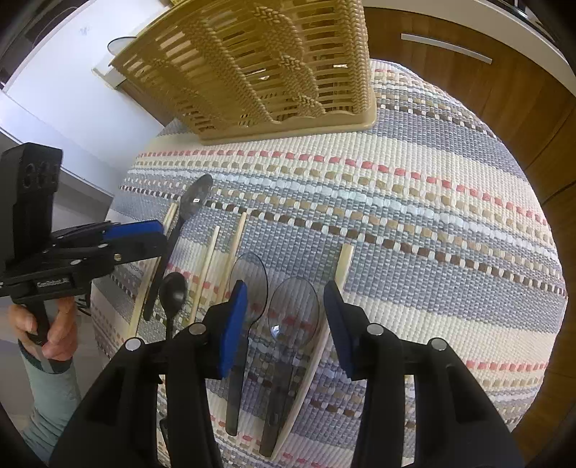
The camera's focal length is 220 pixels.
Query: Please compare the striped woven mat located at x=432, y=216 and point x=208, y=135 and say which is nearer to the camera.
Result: striped woven mat located at x=432, y=216
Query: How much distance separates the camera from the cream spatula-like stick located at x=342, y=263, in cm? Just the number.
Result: 14.2
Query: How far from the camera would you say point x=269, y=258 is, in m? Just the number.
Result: 0.161
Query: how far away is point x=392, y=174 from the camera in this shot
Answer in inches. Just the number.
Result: 5.7
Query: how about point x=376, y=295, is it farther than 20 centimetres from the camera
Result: no
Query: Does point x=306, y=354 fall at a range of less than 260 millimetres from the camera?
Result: yes
